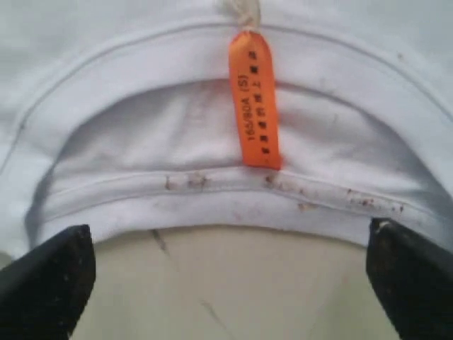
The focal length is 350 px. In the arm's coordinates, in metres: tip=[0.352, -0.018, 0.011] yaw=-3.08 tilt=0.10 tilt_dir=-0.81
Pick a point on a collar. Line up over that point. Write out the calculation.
Collar: at (212, 191)
Spot straight below the gripper: (232, 214)
Gap right in the picture ≈ -0.008 m
Gap up in the picture ≈ 0.011 m
Picture right, in the arm's axes = (cos(yaw), sin(yaw)) = (cos(-3.08), sin(-3.08)) = (-0.998, -0.062)
Picture up, in the arm's axes = (-sin(yaw), cos(yaw)) = (0.062, -0.998)
Move = gap right · picture right + gap up · picture up = -0.008 · (-0.998, -0.062) + 0.011 · (0.062, -0.998) = (0.009, -0.010) m
Goal = tip + move = (0.352, -0.018) + (0.009, -0.010) = (0.361, -0.028) m
Length of the move = √(0.009² + (-0.010)²) = 0.013 m
Lined up before moving (within 0.02 m)? 0.013 < 0.02, so yes
